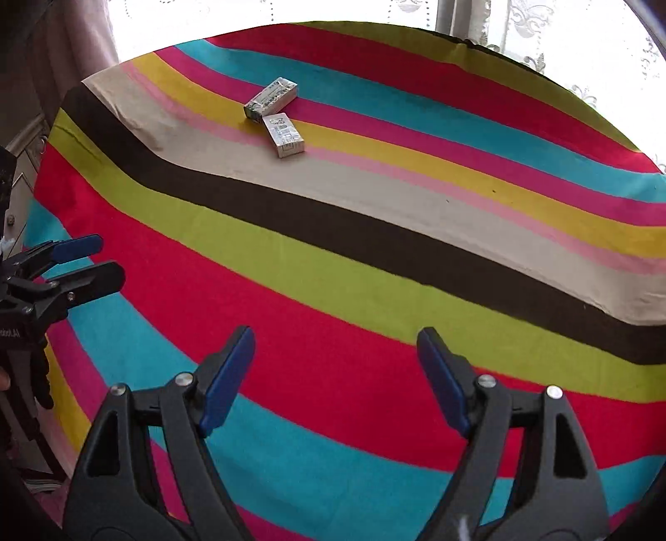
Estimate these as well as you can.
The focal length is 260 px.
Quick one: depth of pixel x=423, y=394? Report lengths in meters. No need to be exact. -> It's 0.12 meters away.
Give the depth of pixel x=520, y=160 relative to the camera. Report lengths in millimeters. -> It's about 254 millimeters away.
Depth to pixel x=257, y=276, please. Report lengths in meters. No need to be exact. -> The depth is 0.17 meters.
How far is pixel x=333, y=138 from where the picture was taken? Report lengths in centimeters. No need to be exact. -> Maybe 27 centimeters.
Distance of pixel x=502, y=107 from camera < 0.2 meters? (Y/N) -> N
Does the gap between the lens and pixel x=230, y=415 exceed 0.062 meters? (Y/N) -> Y
